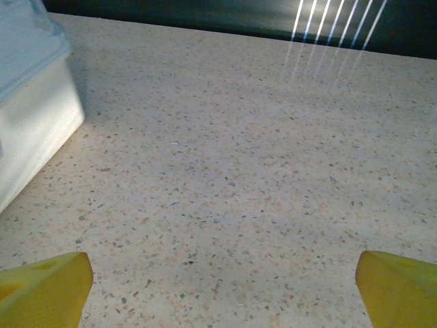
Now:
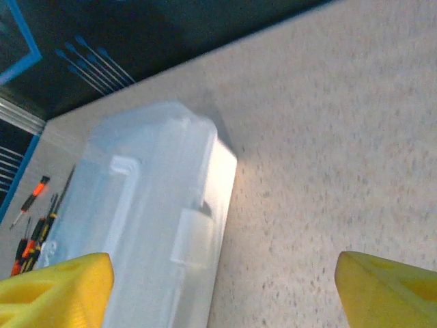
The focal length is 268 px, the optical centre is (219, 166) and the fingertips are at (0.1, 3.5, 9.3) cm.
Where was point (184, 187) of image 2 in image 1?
out of view
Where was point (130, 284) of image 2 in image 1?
out of view
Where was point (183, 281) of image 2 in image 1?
out of view
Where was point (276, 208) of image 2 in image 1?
[111, 188]
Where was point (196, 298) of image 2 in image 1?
out of view
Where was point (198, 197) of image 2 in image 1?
out of view
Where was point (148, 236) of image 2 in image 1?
out of view
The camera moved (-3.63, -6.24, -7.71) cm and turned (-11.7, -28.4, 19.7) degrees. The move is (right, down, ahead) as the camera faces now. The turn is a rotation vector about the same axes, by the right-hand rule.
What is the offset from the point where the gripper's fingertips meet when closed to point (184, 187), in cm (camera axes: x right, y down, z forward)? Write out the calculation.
Match in image 1: out of view, so can't triangulate
Depth ≈ 26.1 cm
Right of the camera = (x - centre x) · depth / focal length = (184 - 219) · 26.1 / 268 = -3.4 cm
Down from the camera = (y - centre y) · depth / focal length = (187 - 166) · 26.1 / 268 = 2.0 cm
Offset = (right, down, depth) - fingertips = (-3.4, 2.0, 26.1) - (0.1, 3.5, 9.3) = (-3.5, -1.5, 16.8) cm
Between the fingers? no
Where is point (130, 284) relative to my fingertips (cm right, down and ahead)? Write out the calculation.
Match in image 1: out of view, so can't triangulate
Depth ≈ 21.8 cm
Right of the camera = (x - centre x) · depth / focal length = (130 - 219) · 21.8 / 268 = -7.2 cm
Down from the camera = (y - centre y) · depth / focal length = (284 - 166) · 21.8 / 268 = 9.6 cm
Offset = (right, down, depth) - fingertips = (-7.2, 9.6, 21.8) - (0.1, 3.5, 9.3) = (-7.3, 6.1, 12.5) cm
Between the fingers? no
